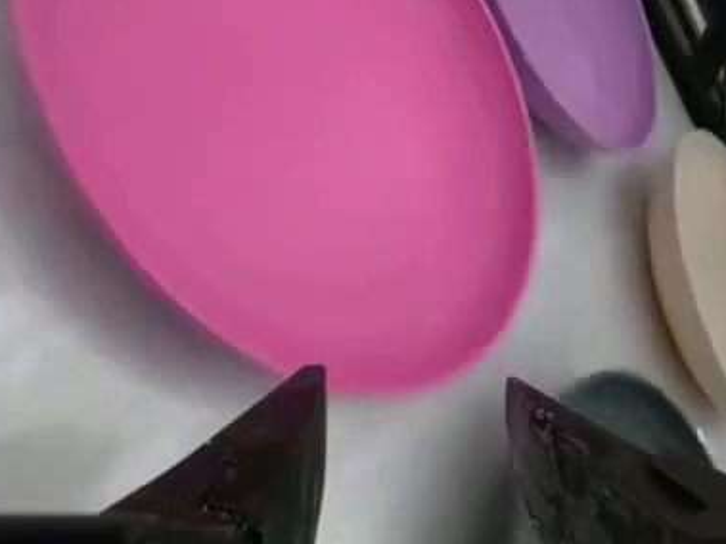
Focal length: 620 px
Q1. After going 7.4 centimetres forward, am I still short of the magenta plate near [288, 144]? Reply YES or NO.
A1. YES

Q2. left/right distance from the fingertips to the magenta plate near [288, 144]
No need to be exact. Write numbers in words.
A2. left: three centimetres

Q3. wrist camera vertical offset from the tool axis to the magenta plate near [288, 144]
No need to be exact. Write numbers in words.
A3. up: two centimetres

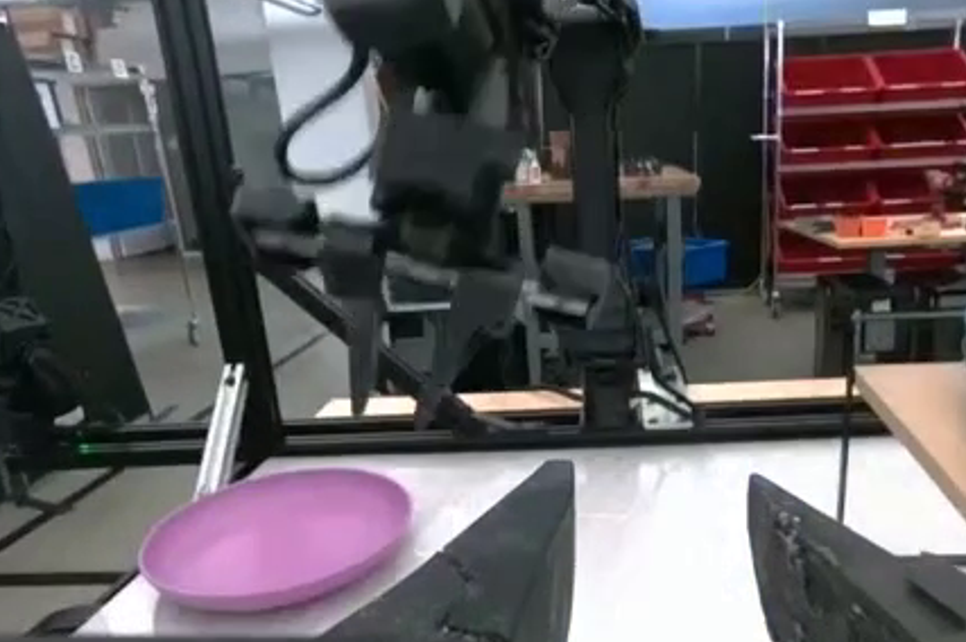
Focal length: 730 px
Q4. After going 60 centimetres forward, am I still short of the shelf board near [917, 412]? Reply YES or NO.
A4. NO

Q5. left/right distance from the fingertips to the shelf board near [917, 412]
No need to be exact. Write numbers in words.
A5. right: seventeen centimetres

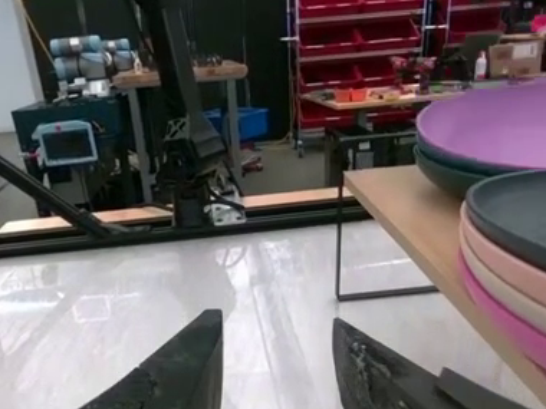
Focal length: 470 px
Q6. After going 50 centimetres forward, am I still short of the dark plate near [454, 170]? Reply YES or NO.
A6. NO

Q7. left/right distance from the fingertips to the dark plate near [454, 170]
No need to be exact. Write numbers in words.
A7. right: fourteen centimetres

